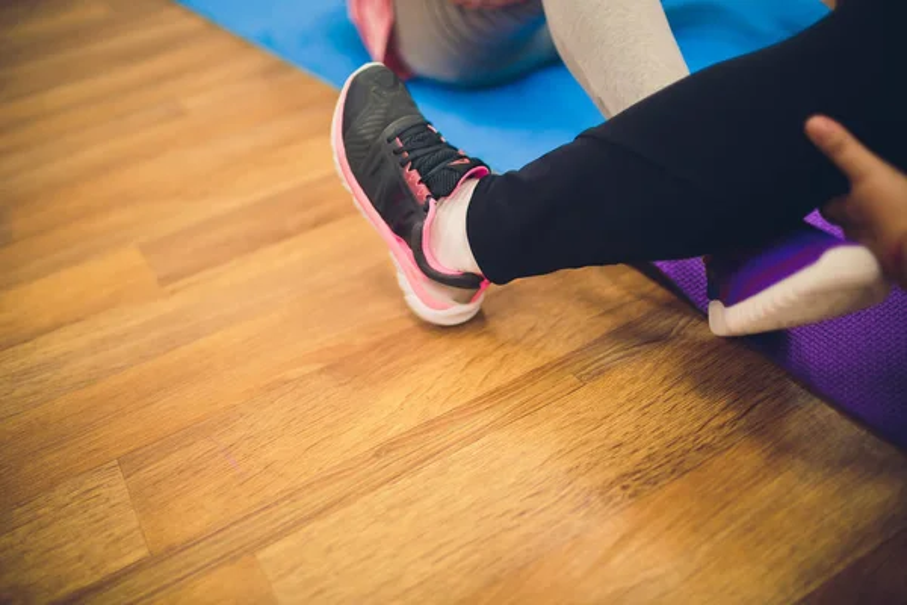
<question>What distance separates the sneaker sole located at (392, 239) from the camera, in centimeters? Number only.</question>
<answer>75.4</answer>
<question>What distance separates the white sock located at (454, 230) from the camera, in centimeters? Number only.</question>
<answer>66.9</answer>
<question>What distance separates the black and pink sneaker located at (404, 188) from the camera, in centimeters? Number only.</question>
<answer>72.6</answer>
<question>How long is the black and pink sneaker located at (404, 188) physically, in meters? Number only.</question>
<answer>0.243</answer>
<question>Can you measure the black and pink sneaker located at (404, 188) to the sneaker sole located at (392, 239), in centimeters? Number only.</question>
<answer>5.3</answer>
